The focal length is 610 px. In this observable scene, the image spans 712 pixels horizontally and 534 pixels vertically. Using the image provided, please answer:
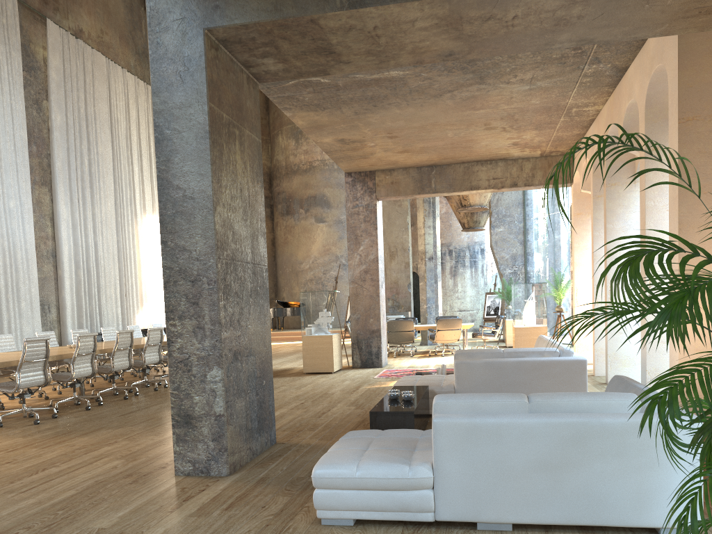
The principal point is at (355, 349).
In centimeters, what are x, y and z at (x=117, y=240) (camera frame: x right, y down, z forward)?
(-703, -322, 1799)

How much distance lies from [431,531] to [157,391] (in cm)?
748

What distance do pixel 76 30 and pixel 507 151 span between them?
506 inches

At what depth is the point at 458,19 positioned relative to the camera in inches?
172

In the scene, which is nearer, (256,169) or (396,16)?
(396,16)

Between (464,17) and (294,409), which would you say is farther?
(294,409)

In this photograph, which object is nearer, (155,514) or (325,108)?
(155,514)

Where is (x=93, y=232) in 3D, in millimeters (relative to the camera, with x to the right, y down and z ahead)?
(-7234, -3226, 16839)

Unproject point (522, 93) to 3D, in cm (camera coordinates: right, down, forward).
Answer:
(212, -325, 776)

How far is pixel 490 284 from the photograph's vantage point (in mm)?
25086

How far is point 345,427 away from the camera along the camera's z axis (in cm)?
630

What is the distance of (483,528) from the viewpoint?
131 inches

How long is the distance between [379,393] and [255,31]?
5.18m

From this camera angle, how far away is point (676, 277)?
2.17 metres

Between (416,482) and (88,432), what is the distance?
179 inches

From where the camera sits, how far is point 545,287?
190 ft

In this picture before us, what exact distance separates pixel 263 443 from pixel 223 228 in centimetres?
190

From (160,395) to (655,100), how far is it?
24.8 ft

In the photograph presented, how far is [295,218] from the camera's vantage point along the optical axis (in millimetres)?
26200

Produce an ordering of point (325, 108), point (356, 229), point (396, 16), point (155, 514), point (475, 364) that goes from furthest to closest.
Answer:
1. point (356, 229)
2. point (325, 108)
3. point (475, 364)
4. point (396, 16)
5. point (155, 514)

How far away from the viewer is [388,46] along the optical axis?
15.7 feet

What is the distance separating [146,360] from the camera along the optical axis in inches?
389

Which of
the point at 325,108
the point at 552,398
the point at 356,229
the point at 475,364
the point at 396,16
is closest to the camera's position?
the point at 552,398
